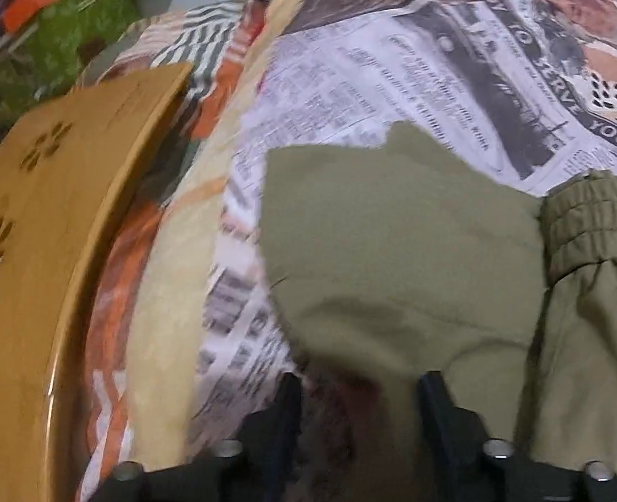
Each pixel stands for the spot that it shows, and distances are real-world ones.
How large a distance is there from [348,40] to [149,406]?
253 mm

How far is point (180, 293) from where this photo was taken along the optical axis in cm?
15.4

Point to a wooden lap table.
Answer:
(16,279)

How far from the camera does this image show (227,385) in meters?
0.126

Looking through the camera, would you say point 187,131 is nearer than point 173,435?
No

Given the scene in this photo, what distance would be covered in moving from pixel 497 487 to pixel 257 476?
55 mm

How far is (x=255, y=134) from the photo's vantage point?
0.646 feet

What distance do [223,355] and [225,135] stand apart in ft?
0.462

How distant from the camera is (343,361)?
0.111 metres

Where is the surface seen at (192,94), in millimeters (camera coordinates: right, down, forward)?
(-155, -205, 410)

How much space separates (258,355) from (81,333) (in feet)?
0.513

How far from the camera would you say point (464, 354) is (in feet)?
0.376

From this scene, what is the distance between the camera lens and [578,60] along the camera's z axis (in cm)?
22.1

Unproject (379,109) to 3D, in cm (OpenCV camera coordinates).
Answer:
(3.9, -8.5, 19.4)

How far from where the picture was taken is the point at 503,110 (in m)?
0.205

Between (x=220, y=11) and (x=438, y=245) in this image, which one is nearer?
(x=438, y=245)

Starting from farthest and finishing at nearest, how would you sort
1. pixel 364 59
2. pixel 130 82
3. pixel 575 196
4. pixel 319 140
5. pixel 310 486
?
pixel 130 82 > pixel 364 59 > pixel 319 140 > pixel 575 196 > pixel 310 486

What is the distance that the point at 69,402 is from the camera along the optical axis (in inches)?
7.03
